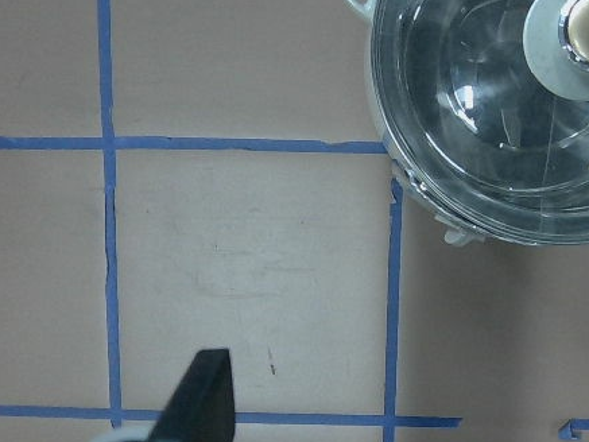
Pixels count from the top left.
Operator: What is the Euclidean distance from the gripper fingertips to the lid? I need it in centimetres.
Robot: About 22.0 centimeters.
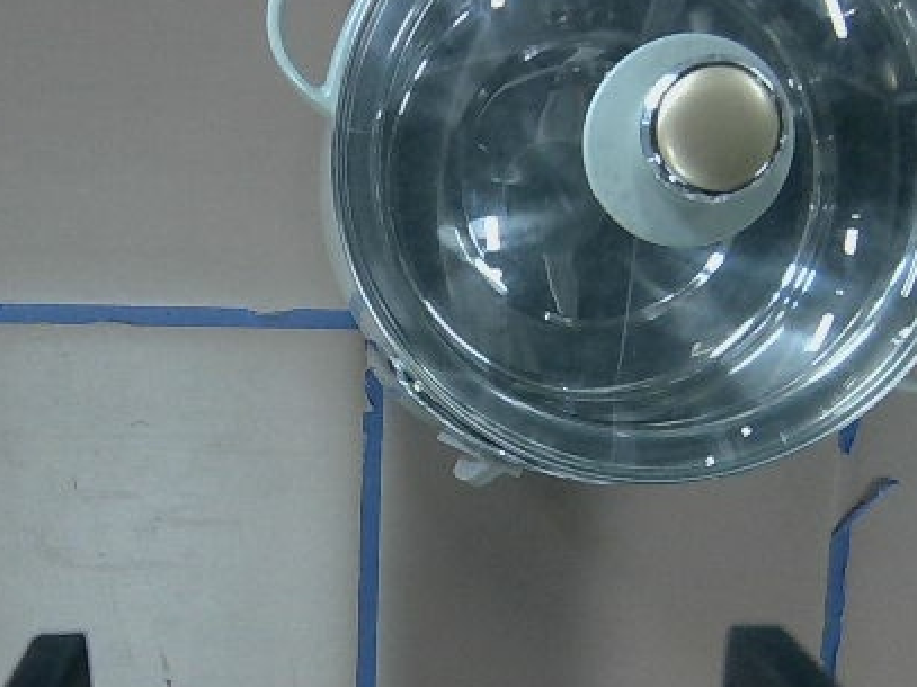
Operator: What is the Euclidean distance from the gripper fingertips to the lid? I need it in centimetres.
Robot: About 22.2 centimeters.
